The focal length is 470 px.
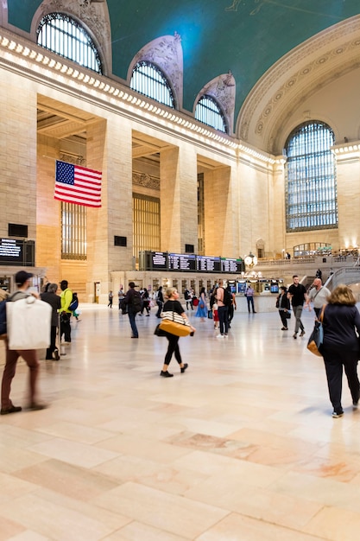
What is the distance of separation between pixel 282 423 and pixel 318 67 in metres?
39.9

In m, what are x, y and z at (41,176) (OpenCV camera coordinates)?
(-8.98, -6.05, 30.56)

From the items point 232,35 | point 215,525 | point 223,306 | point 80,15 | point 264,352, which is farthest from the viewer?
point 232,35

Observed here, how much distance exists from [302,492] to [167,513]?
2.61 ft

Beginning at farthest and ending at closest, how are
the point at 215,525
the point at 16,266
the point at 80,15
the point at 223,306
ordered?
the point at 80,15 > the point at 16,266 > the point at 223,306 > the point at 215,525

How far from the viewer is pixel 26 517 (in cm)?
243

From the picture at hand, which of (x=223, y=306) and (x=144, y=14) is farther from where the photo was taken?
(x=144, y=14)

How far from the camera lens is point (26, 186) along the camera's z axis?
22422 millimetres

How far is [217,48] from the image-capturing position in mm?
32031

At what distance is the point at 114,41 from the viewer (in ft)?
86.8

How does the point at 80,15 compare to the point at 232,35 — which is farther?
the point at 232,35

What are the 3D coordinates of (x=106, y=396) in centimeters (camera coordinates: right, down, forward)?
(-80, 137, 515)

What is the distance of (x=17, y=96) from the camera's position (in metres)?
22.2

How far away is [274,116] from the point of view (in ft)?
135

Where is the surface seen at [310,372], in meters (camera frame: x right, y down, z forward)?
(1.78, 1.38, 6.46)

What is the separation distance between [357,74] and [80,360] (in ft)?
128

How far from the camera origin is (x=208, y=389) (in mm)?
5453

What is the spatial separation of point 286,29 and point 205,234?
16.1 metres

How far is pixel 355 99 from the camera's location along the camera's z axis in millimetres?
39219

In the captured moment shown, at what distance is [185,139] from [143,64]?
5520 millimetres

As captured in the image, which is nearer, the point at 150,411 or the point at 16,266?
the point at 150,411

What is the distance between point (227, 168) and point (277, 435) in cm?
3521

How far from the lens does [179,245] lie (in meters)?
31.7
